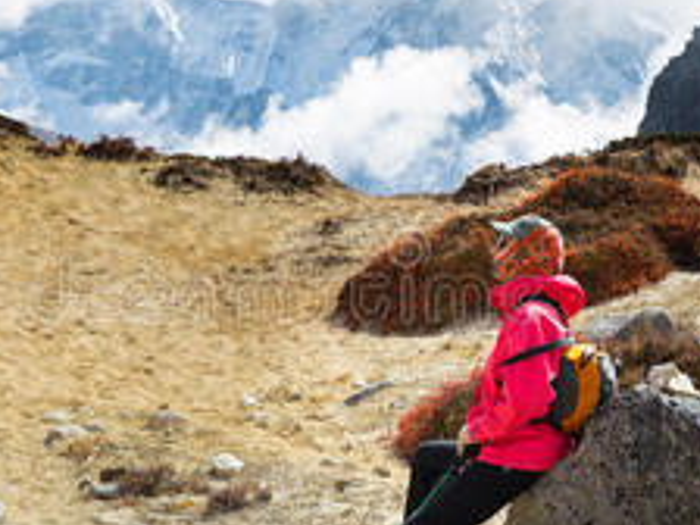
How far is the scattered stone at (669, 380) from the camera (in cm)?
645.3
